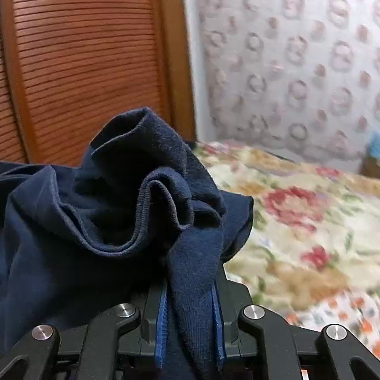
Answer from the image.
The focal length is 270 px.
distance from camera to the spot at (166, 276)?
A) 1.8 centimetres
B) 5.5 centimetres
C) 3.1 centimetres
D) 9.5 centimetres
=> D) 9.5 centimetres
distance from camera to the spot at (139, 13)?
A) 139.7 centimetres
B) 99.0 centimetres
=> B) 99.0 centimetres
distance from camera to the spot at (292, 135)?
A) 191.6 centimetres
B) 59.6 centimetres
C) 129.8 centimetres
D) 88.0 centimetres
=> A) 191.6 centimetres
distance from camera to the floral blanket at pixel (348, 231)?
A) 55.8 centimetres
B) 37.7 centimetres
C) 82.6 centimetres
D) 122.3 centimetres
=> C) 82.6 centimetres
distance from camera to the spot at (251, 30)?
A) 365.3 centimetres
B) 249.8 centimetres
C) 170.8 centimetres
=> C) 170.8 centimetres
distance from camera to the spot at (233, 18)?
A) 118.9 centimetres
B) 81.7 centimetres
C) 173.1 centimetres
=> C) 173.1 centimetres
